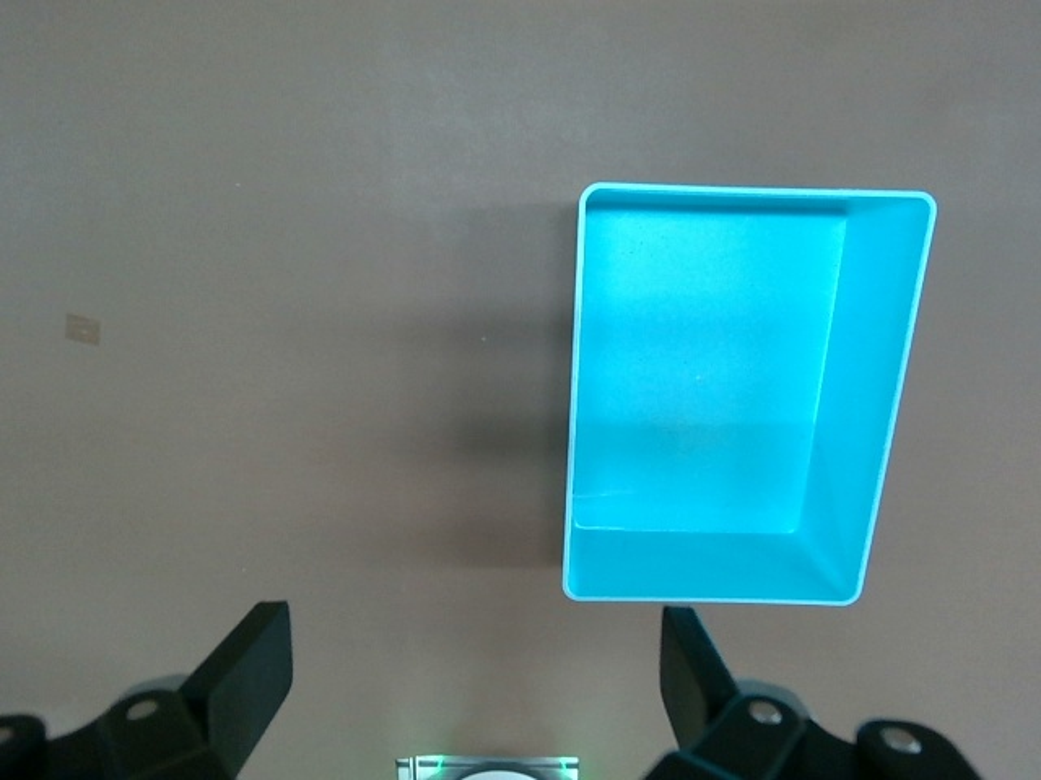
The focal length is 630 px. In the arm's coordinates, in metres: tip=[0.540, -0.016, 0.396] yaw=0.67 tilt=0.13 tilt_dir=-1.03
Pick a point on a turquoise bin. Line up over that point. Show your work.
Turquoise bin: at (745, 316)
Where the gripper would land: (515, 348)
Error right in the picture ≈ 0.199 m
Error up in the picture ≈ 0.027 m
Picture right, in the arm's axes = (cos(yaw), sin(yaw)) = (cos(0.67), sin(0.67)) = (0.784, 0.621)
Picture up, in the arm's axes = (-sin(yaw), cos(yaw)) = (-0.621, 0.784)
Move = error right * picture right + error up * picture up = 0.199 * (0.784, 0.621) + 0.027 * (-0.621, 0.784) = (0.139, 0.145) m
Target = tip + move = (0.540, -0.016) + (0.139, 0.145) = (0.679, 0.129) m
Length of the move = sqrt(0.139^2 + 0.145^2) = 0.201 m
Already lined up (within 0.02 m)? 0.201 >= 0.02, so no
